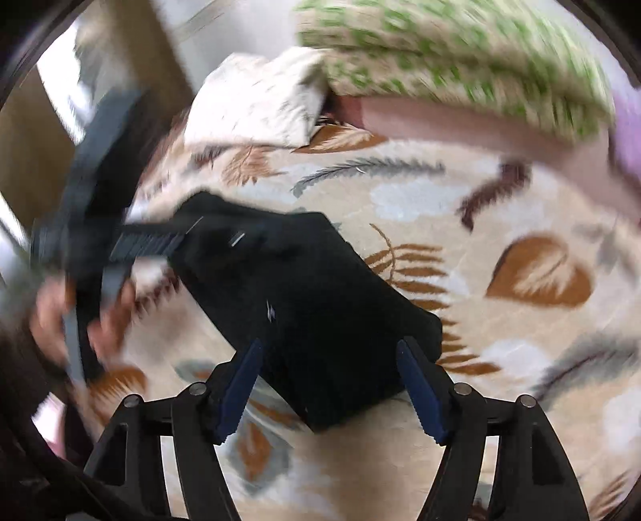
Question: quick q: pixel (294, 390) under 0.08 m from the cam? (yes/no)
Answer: no

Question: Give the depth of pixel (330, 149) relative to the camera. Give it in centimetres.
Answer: 40.7 cm

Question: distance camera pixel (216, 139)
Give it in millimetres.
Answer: 454 mm

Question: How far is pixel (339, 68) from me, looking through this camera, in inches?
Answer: 12.3 in

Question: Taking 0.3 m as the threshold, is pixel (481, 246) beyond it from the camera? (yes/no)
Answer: no

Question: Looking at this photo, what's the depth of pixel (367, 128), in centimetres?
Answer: 42.5 cm

